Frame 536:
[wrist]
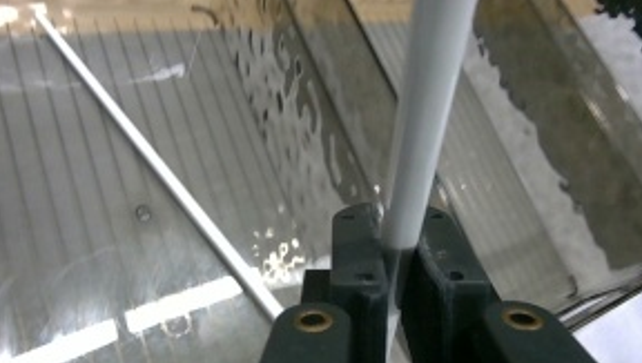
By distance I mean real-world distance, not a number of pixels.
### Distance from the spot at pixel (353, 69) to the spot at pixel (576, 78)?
155 millimeters

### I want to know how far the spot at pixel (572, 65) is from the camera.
306 millimeters

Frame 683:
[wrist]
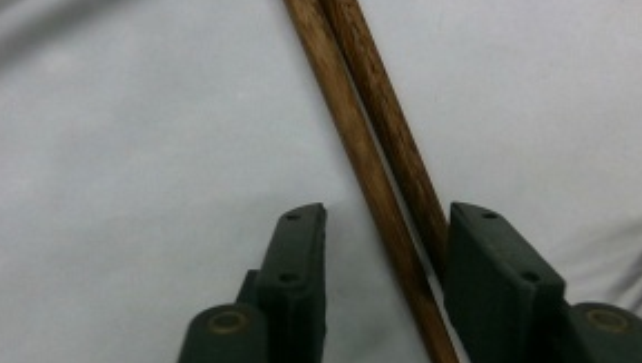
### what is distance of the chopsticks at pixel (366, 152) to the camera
112 millimeters

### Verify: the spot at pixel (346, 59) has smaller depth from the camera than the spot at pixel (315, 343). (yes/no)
no

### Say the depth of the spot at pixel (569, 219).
117 millimeters

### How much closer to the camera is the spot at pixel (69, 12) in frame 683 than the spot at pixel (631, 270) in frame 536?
175 millimeters

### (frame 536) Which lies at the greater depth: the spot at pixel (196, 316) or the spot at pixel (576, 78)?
the spot at pixel (576, 78)

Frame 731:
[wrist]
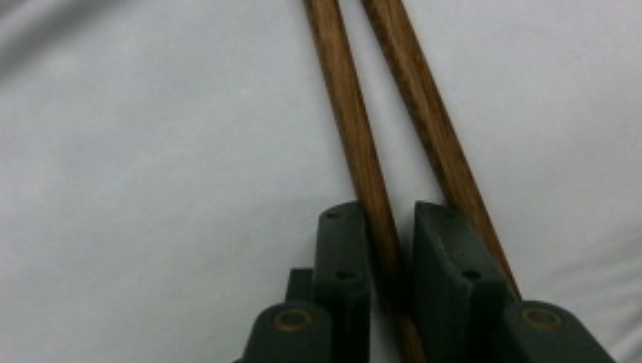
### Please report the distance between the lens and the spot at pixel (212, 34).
108 millimeters

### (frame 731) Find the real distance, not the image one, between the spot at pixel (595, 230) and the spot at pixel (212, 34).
96 millimeters

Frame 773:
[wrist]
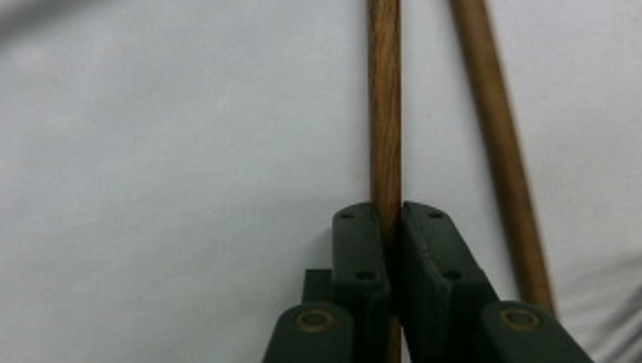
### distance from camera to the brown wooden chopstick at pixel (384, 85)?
107 millimeters

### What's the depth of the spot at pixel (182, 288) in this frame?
105 millimeters

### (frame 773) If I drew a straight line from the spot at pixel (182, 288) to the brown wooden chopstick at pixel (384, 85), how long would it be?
63 millimeters

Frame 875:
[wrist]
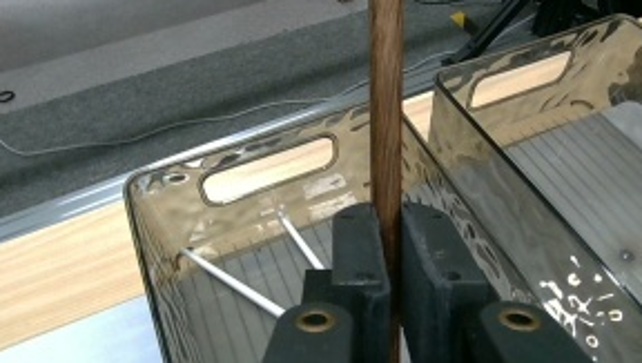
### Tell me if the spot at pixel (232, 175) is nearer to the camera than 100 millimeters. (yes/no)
no

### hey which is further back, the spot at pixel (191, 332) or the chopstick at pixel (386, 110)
the spot at pixel (191, 332)

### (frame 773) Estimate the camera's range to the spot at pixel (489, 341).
63 millimeters

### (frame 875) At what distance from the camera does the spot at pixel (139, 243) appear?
234 millimeters

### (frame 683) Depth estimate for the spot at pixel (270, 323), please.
71 millimeters

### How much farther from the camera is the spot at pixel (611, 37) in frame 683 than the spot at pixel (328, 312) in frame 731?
52 millimeters

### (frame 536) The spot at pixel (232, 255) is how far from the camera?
240 millimeters

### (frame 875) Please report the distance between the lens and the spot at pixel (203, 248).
311 millimeters

